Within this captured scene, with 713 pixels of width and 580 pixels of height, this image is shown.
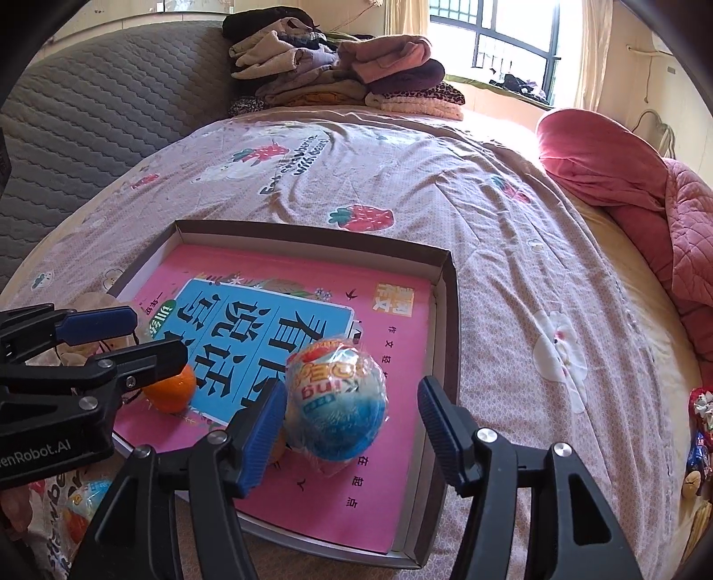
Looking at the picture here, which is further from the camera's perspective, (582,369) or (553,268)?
(553,268)

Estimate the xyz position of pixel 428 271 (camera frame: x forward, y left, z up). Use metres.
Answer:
(0.232, -0.066, 0.036)

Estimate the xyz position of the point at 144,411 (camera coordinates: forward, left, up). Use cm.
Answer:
(14.9, 15.4, -7.3)

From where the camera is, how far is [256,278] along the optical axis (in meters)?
0.24

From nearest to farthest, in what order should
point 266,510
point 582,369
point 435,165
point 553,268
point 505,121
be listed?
point 266,510, point 582,369, point 553,268, point 435,165, point 505,121

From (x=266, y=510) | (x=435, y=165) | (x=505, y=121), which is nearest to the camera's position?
(x=266, y=510)

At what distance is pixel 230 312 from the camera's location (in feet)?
0.69

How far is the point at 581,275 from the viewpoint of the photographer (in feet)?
0.83

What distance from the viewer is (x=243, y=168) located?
0.39 metres

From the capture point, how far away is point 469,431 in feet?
0.26

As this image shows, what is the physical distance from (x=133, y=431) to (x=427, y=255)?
27.7cm

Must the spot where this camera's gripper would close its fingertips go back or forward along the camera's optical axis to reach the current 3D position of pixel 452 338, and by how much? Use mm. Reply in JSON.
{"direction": "forward", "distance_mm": 41}

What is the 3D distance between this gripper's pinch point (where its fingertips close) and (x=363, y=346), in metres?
0.07

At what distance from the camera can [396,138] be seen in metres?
0.49

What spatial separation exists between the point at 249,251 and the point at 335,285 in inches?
4.03

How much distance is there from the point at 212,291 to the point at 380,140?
17.60 inches

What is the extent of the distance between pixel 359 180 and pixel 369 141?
185mm

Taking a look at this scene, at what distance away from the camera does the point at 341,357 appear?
0.427 ft

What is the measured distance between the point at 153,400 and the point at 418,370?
181 mm

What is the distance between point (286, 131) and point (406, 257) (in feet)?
1.72

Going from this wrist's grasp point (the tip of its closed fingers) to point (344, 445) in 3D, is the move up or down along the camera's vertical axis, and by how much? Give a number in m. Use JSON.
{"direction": "down", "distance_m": 0.025}

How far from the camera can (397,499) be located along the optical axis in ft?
0.41

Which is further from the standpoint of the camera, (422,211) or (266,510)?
(422,211)

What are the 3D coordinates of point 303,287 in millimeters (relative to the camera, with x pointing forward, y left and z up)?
(229, 42, 21)

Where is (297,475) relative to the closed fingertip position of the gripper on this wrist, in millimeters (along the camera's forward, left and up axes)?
(4, 33, -56)

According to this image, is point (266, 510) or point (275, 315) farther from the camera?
point (275, 315)

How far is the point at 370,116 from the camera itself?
0.59 metres
